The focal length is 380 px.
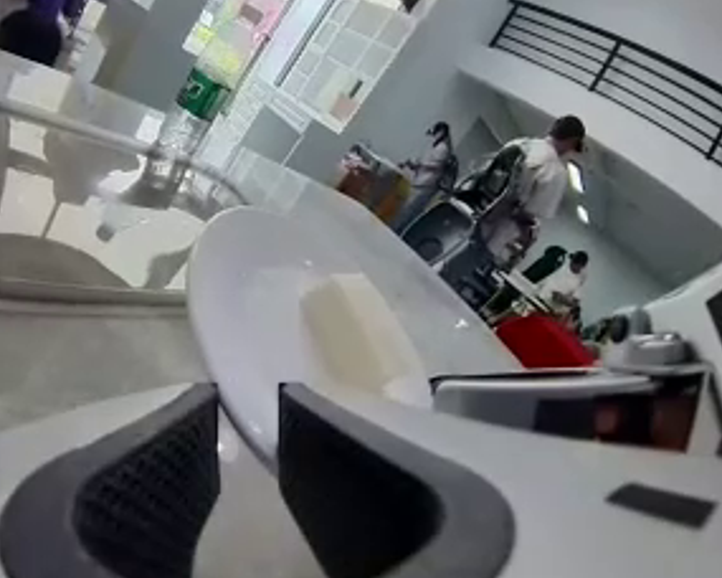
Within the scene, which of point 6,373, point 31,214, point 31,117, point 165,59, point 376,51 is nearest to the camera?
point 6,373

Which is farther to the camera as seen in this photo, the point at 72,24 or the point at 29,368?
the point at 72,24

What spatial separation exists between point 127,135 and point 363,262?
395 mm

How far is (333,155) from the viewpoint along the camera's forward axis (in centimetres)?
282.7

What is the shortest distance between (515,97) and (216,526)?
4.876 m

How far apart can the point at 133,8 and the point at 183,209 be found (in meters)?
1.698

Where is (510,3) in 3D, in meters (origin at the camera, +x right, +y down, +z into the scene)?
(2.136, -3.396, 4.106)

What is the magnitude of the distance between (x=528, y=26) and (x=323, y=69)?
2993 mm

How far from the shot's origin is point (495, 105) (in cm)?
529.6

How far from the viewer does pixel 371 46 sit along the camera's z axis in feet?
8.552

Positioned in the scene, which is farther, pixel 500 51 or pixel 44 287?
pixel 500 51

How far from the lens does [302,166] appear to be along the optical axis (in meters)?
2.699

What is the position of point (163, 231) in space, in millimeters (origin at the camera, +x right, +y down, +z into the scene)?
(-165, -44, 292)

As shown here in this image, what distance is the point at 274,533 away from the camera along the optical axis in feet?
0.568

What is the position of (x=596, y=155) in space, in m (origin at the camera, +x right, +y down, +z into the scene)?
(2.692, -1.316, 4.058)

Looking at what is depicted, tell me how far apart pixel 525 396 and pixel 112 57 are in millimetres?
1955

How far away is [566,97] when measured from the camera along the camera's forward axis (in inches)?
148.93

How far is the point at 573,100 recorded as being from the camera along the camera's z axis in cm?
373.9

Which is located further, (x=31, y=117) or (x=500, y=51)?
(x=500, y=51)

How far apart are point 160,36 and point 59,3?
1.057m

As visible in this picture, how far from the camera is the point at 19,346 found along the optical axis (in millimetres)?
138

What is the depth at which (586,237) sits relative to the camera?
621.9 centimetres

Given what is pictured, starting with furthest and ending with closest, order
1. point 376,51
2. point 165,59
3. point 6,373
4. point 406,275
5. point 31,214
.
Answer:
point 376,51 > point 165,59 > point 406,275 > point 31,214 > point 6,373
